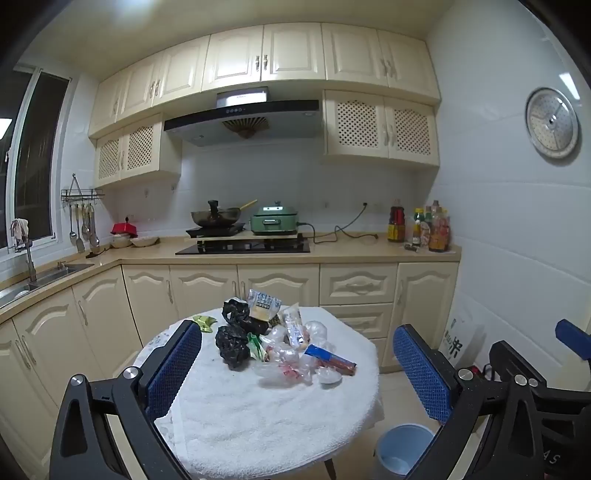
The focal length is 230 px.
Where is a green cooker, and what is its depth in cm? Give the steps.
Position in the image: (277, 219)
Edge pixels: (250, 218), (297, 217)
Apparent size = sqrt((297 - 250)**2 + (218 - 217)**2) = 47 px
True size ~ 23.7 cm
Depth = focal length * true size / apparent size = 230 * 23.7 / 47 = 116.0 cm
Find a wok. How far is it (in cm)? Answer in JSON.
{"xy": [214, 217], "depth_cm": 118.7}
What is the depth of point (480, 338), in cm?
79.3
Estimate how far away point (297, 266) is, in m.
1.09
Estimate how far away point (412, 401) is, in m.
1.00
